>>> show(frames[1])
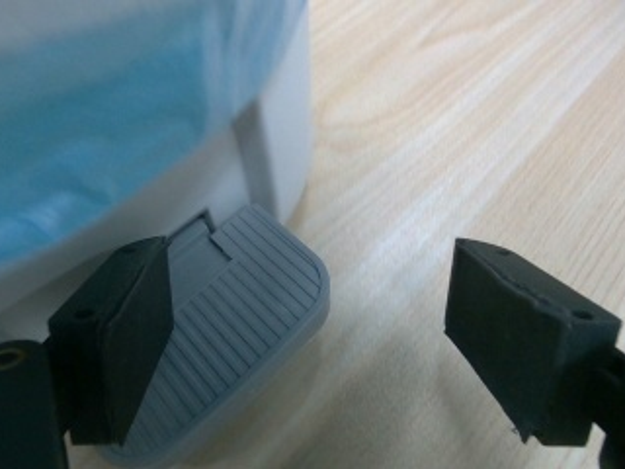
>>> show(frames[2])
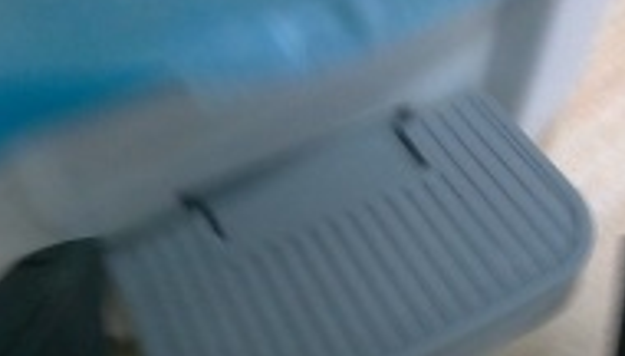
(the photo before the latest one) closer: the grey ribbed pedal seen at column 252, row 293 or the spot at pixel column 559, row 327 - the spot at pixel column 559, row 327
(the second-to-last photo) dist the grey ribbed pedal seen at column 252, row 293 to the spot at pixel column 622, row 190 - 0.133 metres
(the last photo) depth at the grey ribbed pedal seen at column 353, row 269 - 0.108 metres
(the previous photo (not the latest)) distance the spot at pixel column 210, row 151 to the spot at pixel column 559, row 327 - 0.077 metres
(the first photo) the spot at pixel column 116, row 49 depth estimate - 0.051 metres
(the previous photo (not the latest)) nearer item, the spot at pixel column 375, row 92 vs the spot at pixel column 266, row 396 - the spot at pixel column 266, row 396
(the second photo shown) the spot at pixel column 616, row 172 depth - 0.151 metres
